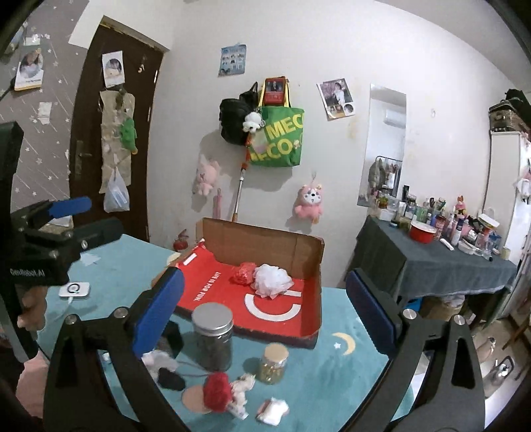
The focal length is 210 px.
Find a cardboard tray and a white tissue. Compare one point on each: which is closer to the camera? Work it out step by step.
Cardboard tray: pixel (290, 320), depth ≈ 40.8 cm
White tissue: pixel (273, 281), depth ≈ 47.2 cm
Depths: 40.8 < 47.2
Closer to the camera: cardboard tray
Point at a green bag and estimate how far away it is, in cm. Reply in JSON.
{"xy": [279, 140], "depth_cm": 113.1}
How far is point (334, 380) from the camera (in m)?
0.250
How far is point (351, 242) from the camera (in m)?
1.382
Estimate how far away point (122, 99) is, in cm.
107.9
